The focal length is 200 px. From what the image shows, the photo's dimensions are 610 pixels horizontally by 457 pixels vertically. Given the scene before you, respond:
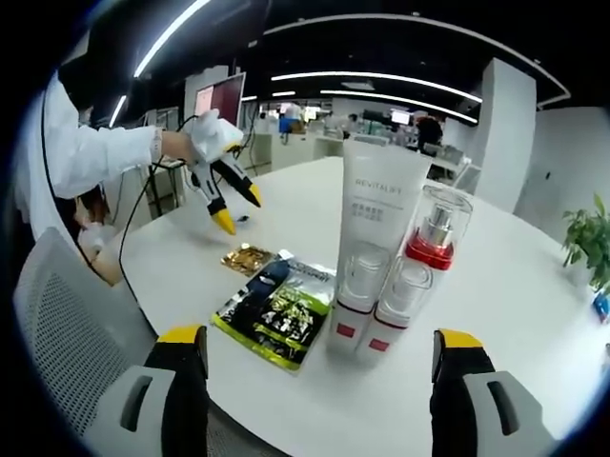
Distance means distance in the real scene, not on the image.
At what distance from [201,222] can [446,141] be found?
17.935 ft

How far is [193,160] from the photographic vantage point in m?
0.266

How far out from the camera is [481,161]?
188.3 centimetres

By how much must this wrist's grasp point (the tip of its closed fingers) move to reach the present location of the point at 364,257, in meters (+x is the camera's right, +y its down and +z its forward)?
(0.020, -0.043, 0.002)

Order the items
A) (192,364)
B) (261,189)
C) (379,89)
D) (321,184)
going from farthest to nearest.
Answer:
(379,89), (321,184), (261,189), (192,364)

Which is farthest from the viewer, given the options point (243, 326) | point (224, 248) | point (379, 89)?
point (379, 89)

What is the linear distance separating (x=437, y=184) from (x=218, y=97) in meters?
1.092

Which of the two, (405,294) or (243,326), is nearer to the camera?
(405,294)

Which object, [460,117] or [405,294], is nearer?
[405,294]

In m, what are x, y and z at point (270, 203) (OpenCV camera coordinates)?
(-0.117, -0.088, 0.490)

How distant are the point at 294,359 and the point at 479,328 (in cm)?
25.7

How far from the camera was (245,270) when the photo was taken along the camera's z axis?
0.280m

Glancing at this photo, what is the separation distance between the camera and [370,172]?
12.7cm

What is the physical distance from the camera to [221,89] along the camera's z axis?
1.658ft

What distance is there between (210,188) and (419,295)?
1.049ft

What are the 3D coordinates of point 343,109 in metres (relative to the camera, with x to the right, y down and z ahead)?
(0.672, -3.289, 4.334)

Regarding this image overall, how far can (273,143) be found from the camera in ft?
9.187

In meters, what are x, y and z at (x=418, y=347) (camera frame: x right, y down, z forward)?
(0.117, 0.127, 0.186)

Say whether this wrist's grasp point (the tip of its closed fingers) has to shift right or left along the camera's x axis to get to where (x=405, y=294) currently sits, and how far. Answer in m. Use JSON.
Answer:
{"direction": "right", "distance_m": 0.045}

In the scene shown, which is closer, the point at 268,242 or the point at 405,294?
the point at 405,294

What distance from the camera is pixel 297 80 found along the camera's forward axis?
3925mm

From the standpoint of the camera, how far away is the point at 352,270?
0.133 m

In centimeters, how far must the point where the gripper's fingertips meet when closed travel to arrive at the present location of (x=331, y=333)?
5.5

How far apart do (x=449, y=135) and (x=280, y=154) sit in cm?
416.5

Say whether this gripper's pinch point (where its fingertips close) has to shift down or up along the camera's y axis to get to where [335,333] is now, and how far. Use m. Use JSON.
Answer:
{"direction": "down", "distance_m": 0.029}

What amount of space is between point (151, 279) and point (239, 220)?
22.4 centimetres

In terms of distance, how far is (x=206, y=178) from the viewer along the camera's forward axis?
0.929 ft
